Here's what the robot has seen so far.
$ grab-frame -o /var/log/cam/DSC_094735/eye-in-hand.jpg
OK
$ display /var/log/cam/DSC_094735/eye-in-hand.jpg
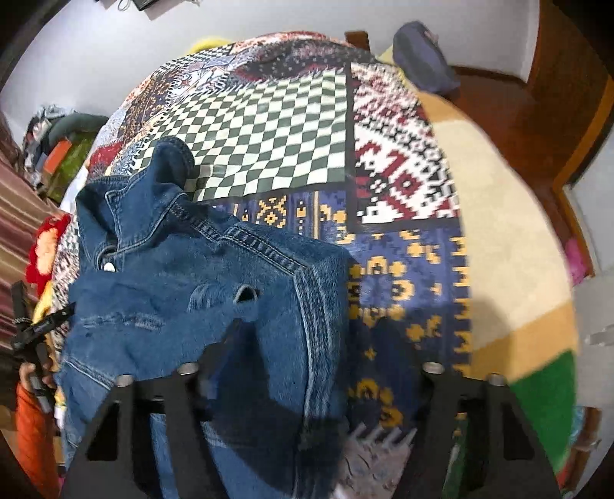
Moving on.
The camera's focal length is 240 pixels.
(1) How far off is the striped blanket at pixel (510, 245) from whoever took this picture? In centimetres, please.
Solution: 10.6
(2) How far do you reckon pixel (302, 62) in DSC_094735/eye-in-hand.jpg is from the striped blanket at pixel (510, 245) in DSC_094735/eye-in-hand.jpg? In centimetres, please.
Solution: 35.0
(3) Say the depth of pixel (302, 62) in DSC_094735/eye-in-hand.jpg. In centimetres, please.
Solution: 26.1
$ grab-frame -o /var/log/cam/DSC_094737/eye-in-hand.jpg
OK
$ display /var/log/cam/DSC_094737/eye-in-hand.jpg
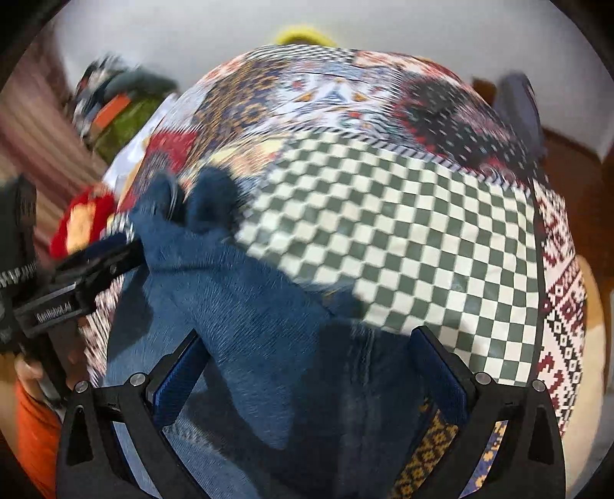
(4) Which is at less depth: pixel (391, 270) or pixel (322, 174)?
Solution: pixel (391, 270)
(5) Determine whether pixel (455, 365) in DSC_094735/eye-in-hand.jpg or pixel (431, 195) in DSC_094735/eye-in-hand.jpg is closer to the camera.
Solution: pixel (455, 365) in DSC_094735/eye-in-hand.jpg
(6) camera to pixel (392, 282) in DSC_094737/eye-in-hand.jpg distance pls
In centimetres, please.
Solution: 16.1
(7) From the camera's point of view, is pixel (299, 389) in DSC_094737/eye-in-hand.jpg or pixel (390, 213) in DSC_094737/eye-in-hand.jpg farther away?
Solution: pixel (390, 213) in DSC_094737/eye-in-hand.jpg
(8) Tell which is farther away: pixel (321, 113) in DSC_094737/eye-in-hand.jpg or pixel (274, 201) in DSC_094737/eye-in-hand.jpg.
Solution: pixel (321, 113) in DSC_094737/eye-in-hand.jpg
